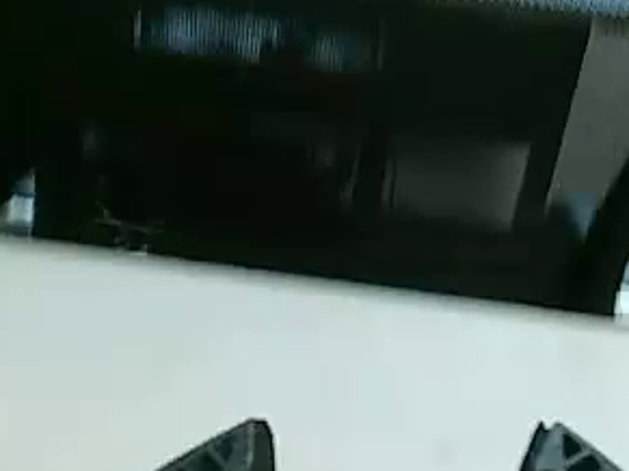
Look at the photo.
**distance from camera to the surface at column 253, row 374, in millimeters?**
371 millimeters.

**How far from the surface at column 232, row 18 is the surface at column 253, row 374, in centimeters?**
32.8 centimeters.

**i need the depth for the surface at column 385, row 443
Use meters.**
0.343 meters.

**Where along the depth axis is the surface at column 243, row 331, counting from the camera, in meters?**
0.397 meters.

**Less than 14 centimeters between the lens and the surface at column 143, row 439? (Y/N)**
N.

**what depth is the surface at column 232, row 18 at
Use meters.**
0.636 meters.

